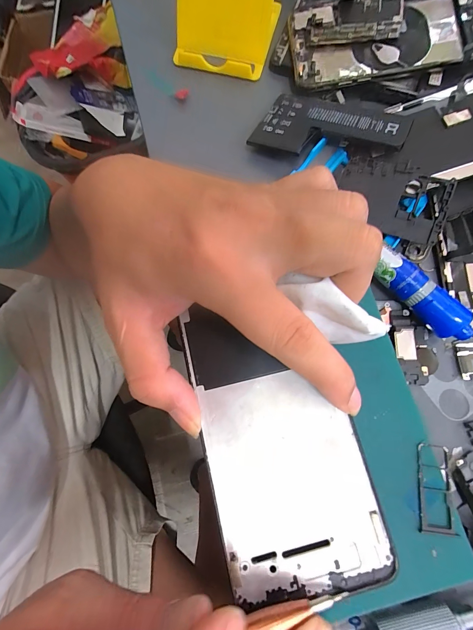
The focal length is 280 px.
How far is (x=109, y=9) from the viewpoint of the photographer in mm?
677

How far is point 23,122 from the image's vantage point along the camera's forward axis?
59.5 cm

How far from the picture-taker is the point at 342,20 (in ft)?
0.656

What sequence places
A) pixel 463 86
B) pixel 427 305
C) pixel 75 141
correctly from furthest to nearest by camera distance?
pixel 75 141 → pixel 463 86 → pixel 427 305

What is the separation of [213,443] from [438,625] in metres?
0.129

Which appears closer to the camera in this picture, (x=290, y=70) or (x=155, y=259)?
(x=155, y=259)

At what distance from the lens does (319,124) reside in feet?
0.634

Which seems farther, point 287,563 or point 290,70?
point 290,70

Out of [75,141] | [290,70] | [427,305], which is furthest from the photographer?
[75,141]

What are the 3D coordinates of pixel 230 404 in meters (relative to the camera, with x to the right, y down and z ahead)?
(-0.003, 0.045, 0.142)

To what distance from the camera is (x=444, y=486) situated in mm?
136

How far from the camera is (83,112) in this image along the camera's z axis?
2.102 ft

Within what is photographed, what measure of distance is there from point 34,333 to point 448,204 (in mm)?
470

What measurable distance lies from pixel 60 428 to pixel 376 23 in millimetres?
520

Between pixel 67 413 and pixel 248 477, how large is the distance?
35.3cm

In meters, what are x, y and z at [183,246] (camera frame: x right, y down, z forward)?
(-0.022, -0.028, 0.115)

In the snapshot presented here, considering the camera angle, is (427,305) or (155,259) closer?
(155,259)

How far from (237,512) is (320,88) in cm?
27.4

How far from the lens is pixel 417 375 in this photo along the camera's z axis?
0.163m

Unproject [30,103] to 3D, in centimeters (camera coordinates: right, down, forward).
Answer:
(-45.4, -46.6, 62.3)

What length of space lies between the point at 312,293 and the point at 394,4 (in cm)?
23.3

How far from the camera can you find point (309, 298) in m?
0.120

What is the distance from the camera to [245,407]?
141 millimetres
